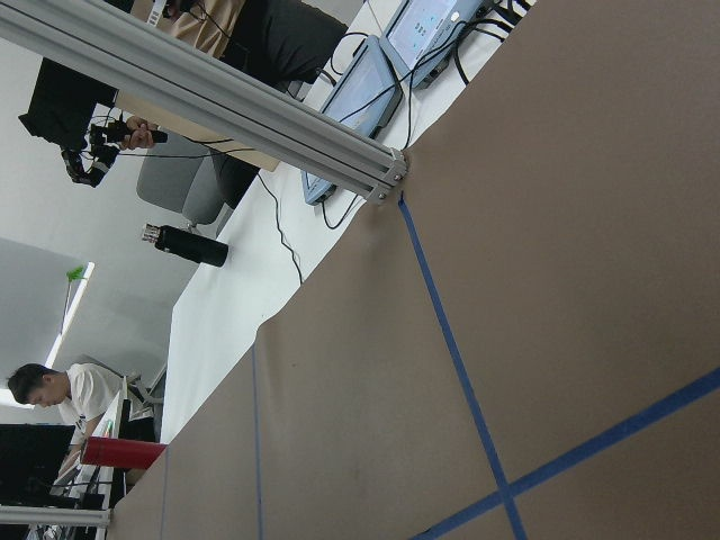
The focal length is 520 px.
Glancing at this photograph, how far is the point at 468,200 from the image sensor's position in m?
0.527

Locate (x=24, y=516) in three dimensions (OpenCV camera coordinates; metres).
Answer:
(-0.770, 0.569, 1.181)

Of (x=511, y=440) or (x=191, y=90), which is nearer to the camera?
(x=511, y=440)

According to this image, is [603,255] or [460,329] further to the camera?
[460,329]

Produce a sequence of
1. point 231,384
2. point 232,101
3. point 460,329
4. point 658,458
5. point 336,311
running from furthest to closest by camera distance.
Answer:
point 231,384, point 336,311, point 232,101, point 460,329, point 658,458

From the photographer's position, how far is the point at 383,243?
634 millimetres

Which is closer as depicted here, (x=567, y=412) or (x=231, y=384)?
(x=567, y=412)

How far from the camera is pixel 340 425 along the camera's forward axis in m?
0.601

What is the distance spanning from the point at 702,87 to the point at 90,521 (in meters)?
1.467

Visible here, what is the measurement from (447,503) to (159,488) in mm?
834

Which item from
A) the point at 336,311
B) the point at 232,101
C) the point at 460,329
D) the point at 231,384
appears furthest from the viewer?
the point at 231,384

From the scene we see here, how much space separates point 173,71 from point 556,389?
1.432 ft

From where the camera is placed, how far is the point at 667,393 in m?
0.322

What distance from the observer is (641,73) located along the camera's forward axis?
0.402 m

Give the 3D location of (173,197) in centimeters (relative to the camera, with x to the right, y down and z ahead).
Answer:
(-96.3, -36.5, 267.3)

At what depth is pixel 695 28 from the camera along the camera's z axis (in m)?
0.374

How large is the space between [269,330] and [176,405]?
0.787 meters

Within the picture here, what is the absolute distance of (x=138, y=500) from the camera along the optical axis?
1160 mm

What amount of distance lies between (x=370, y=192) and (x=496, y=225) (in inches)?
7.79

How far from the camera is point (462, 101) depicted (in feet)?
1.902

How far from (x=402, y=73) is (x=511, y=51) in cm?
36.4

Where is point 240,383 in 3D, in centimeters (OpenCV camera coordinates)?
(-20.3, 19.3, 87.4)

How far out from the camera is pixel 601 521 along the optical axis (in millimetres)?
333
